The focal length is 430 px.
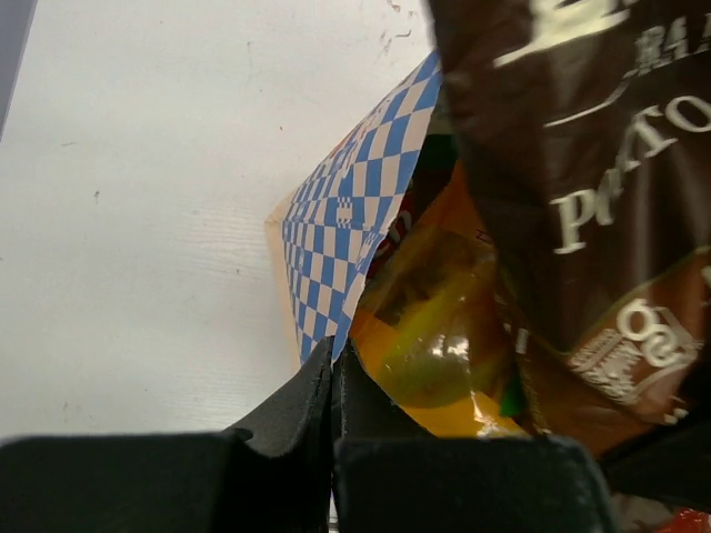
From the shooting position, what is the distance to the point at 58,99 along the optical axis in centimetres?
35.7

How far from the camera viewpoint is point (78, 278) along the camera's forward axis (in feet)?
1.13

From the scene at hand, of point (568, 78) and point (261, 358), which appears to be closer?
point (568, 78)

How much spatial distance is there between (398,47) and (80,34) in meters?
0.28

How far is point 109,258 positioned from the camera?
0.35 m

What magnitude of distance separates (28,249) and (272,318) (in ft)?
0.66

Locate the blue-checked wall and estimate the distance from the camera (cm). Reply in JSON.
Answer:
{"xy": [356, 212], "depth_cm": 15.4}

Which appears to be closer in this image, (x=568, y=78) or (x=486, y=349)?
(x=568, y=78)

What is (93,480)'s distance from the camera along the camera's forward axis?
0.101 ft

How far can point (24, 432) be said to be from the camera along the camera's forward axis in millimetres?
326

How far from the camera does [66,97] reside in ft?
1.18

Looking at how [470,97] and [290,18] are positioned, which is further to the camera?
[290,18]

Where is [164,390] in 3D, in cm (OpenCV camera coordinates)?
(-15.7, 9.6, 34.2)

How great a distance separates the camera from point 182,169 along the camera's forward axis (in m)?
0.36

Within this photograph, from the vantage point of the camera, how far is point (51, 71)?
1.178ft

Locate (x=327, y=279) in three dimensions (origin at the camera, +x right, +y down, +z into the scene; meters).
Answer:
(-0.014, 0.004, 0.168)

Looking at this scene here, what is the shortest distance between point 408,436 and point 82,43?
17.37 inches

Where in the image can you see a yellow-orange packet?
(433, 322)

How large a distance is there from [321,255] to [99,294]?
25.6 centimetres
